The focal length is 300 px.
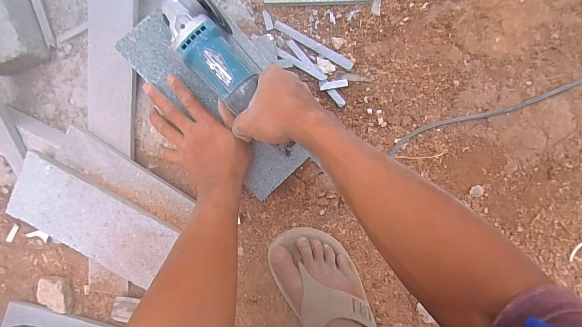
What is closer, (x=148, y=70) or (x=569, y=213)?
(x=148, y=70)

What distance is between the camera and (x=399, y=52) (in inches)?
19.84

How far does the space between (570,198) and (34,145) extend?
890 millimetres

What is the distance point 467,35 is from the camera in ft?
1.621

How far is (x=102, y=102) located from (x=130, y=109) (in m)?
0.046

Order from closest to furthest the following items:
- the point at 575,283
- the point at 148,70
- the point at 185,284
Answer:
the point at 185,284, the point at 148,70, the point at 575,283

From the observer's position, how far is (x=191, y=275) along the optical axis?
0.910 ft

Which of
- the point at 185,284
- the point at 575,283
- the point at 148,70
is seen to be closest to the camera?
the point at 185,284

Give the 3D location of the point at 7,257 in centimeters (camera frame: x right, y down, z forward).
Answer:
(-56.6, 18.8, 60.9)

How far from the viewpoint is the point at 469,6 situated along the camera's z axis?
491 mm

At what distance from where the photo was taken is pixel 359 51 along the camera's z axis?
511mm

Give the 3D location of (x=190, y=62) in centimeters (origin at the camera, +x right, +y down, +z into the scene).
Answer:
(-12.5, -12.6, 37.9)

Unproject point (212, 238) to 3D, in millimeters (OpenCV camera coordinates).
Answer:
(-84, 80, 324)

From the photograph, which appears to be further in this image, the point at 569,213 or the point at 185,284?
the point at 569,213

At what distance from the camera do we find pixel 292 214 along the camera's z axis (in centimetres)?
50.4

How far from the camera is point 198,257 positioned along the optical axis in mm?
298

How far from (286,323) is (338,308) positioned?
0.114 m

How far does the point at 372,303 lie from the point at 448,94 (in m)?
0.364

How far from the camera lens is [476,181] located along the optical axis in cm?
49.9

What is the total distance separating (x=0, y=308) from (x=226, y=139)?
0.613 meters

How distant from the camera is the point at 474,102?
49.4cm

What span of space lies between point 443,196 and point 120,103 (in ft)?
1.630

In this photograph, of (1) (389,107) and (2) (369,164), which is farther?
(1) (389,107)
